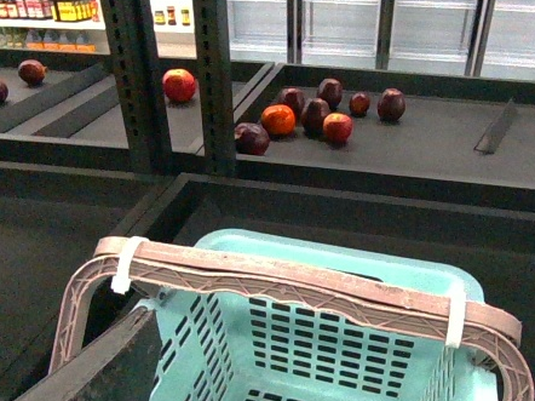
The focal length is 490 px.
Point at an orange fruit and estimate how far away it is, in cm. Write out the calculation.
Pixel: (278, 119)
Endpoints: (260, 121), (295, 121)
Size in the image = 295 − 260 = 35 px
Real size ≈ 9.2 cm
Distance from the camera = focal length × real size ÷ size in the image = 490 × 9.2 ÷ 35 = 128.8 cm
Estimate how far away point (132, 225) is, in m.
0.779
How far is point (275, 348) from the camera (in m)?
0.577
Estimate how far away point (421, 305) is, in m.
0.266
